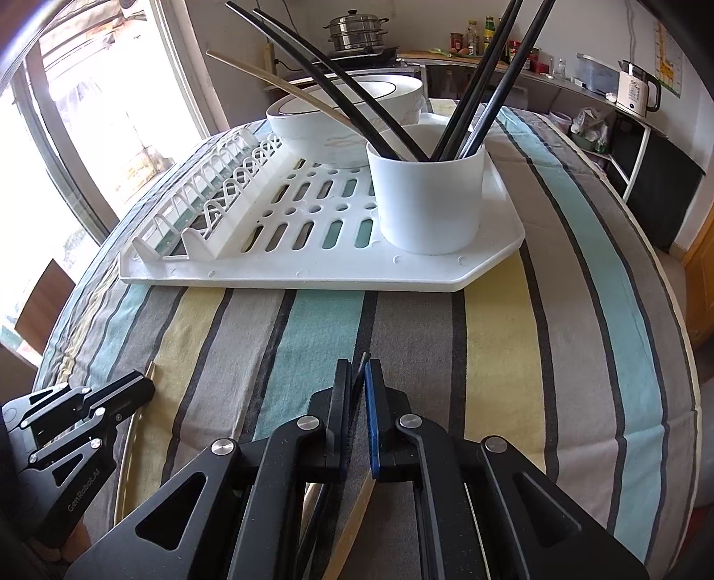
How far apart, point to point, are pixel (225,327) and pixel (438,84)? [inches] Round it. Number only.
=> 56
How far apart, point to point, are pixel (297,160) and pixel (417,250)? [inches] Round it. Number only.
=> 8
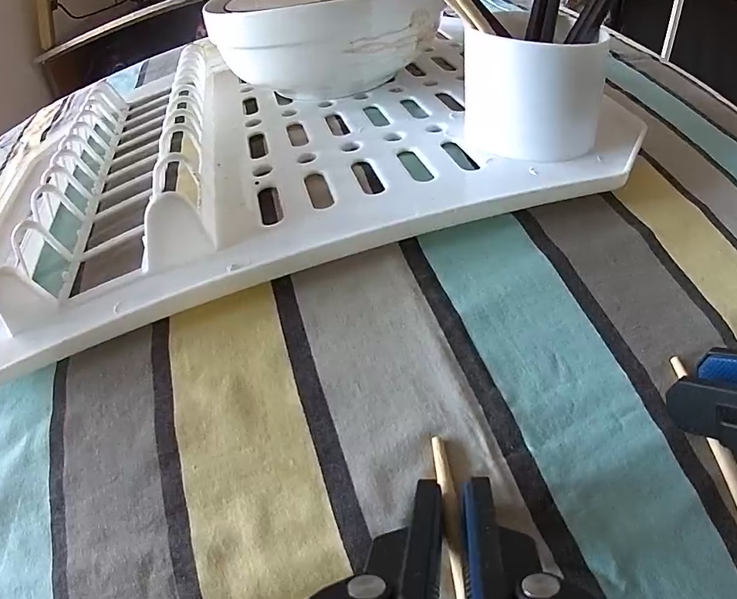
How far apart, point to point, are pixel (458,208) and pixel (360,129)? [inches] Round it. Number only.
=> 4
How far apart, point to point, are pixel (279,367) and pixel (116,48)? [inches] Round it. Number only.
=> 55
